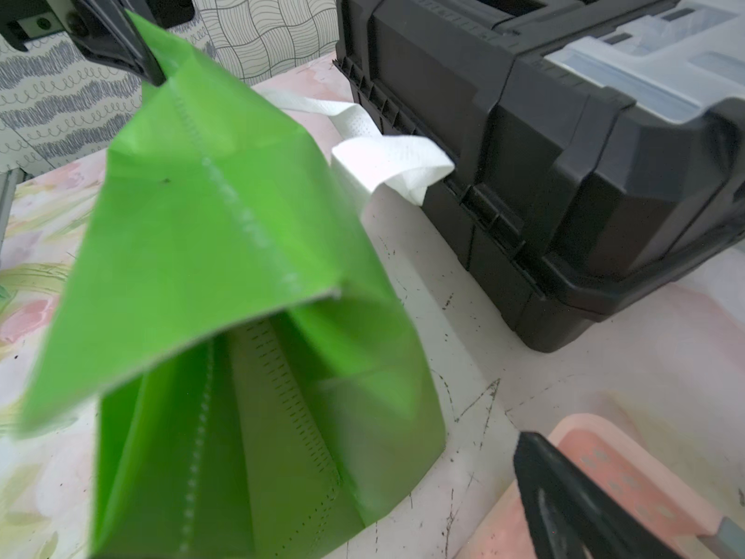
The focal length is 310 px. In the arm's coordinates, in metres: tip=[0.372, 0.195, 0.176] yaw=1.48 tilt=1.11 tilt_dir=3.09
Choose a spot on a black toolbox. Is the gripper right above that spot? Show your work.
Black toolbox: pixel (590, 199)
Spot straight below the gripper: (392, 495)
Gap right in the image: about 0.101 m
Gap up in the image: about 0.102 m
Image right, in the arm's axes = (cos(yaw), sin(yaw)) = (cos(1.48), sin(1.48)) = (0.091, 0.996)
Image up, in the arm's axes = (-sin(yaw), cos(yaw)) = (-0.996, 0.091)
Move = gap right * image right + gap up * image up = 0.101 * (0.091, 0.996) + 0.102 * (-0.996, 0.091) = (-0.092, 0.110) m
Target = tip + move = (0.372, 0.195) + (-0.092, 0.110) = (0.280, 0.305) m
Distance to move = sqrt((-0.092)^2 + 0.110^2) = 0.143 m
Lined up (within 0.02 m)? 0.143 >= 0.02, so no
